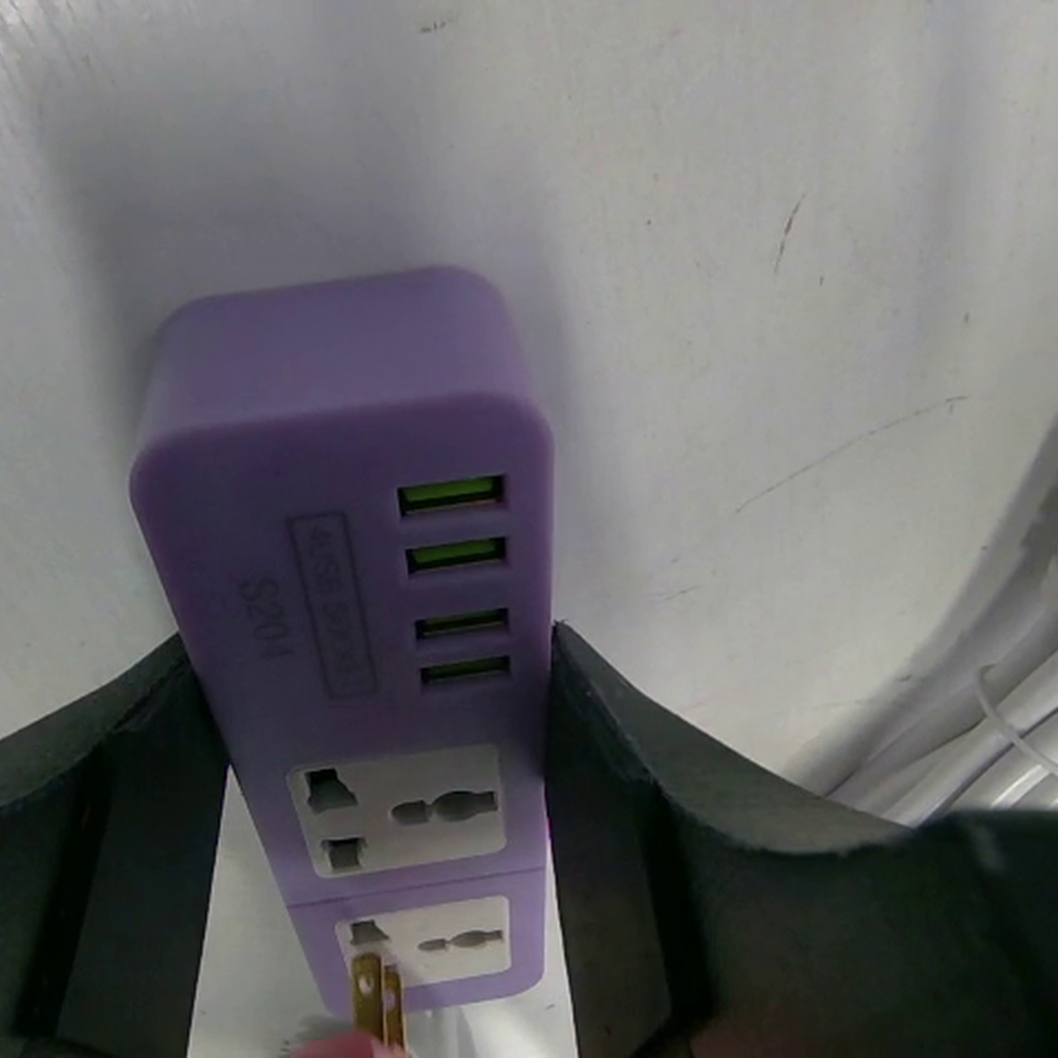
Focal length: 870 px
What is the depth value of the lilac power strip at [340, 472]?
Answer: Approx. 92 millimeters.
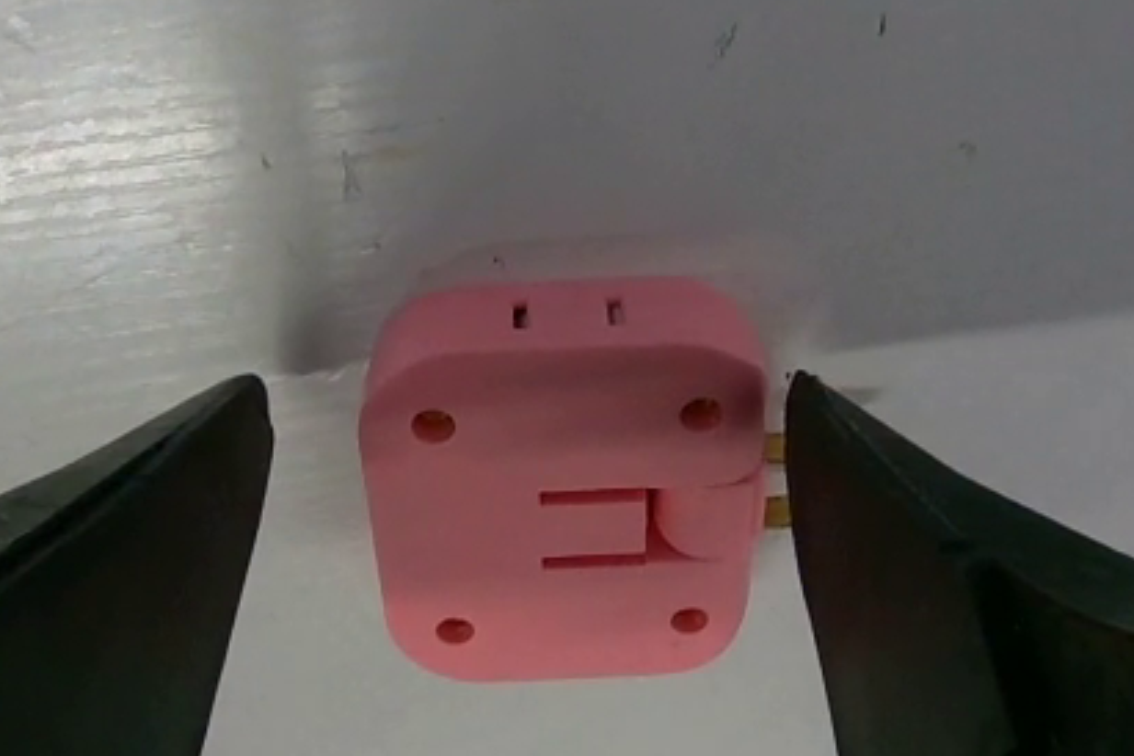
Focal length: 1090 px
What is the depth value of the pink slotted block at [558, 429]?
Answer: Approx. 146 millimeters.
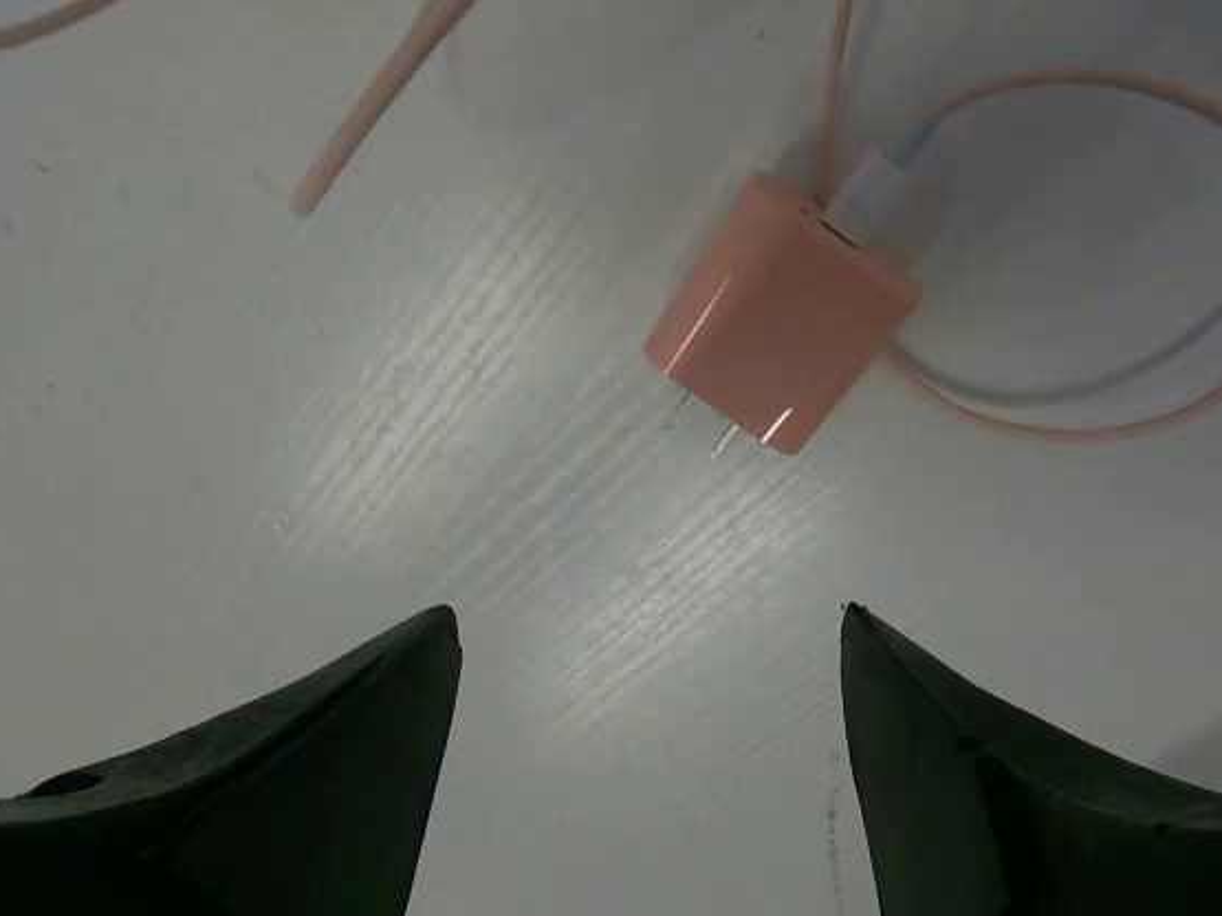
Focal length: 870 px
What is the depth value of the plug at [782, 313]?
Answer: Approx. 173 millimeters.
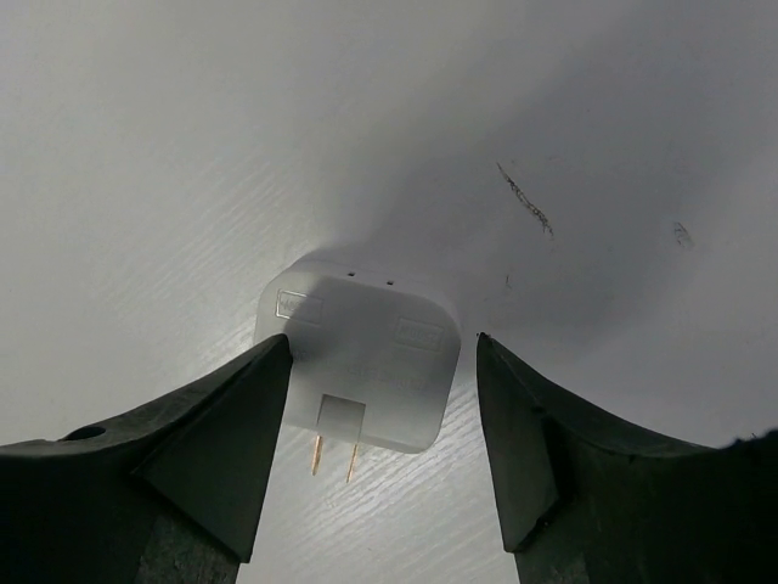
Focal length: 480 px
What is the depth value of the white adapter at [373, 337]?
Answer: Approx. 147 millimeters.
